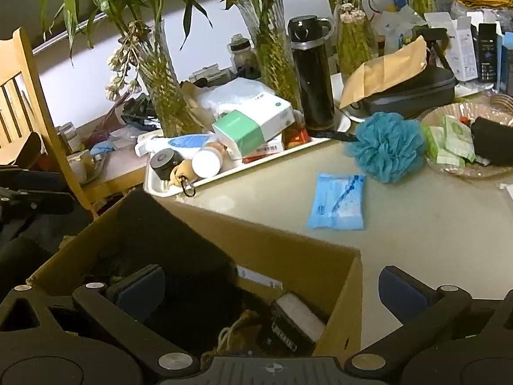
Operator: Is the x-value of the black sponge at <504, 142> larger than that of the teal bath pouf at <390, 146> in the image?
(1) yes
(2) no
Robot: 1
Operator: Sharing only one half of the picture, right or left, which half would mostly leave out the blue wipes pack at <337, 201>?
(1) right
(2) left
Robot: 2
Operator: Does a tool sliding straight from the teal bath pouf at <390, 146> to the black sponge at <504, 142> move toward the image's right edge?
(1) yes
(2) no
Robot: 1
